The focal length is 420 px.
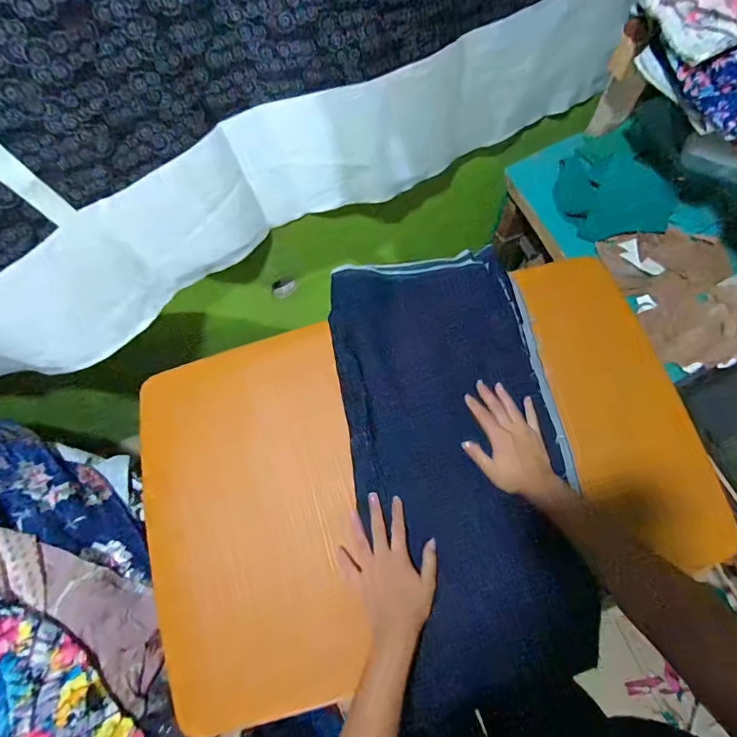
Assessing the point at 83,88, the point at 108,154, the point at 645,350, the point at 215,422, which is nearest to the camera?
the point at 83,88

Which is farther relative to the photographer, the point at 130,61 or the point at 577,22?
the point at 577,22

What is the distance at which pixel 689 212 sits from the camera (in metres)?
0.743

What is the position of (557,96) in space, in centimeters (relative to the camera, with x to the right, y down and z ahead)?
(36.7, -52.0, 81.7)

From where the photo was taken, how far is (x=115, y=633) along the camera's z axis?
610 mm

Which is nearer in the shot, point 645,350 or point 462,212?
point 645,350

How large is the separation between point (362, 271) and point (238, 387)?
0.297 metres

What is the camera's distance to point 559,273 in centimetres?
68.6

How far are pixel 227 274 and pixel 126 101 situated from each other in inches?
17.61

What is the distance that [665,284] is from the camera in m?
0.738

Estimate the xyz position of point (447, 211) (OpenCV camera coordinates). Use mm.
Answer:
(217, -417, 1139)

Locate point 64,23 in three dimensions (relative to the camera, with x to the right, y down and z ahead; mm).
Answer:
(-281, -320, 429)

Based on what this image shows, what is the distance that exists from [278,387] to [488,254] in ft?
1.437

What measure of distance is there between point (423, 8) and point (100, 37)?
14.84 inches

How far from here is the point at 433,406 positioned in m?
0.586

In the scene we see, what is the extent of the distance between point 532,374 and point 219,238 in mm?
574

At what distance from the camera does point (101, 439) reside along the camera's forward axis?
1.135 m

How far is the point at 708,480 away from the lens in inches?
22.36

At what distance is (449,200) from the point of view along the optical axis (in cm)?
112.2

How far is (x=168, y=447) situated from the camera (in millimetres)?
634

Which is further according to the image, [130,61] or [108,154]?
[108,154]

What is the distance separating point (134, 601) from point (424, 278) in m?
0.669

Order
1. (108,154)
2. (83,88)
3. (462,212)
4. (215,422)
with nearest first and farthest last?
(83,88) < (108,154) < (215,422) < (462,212)
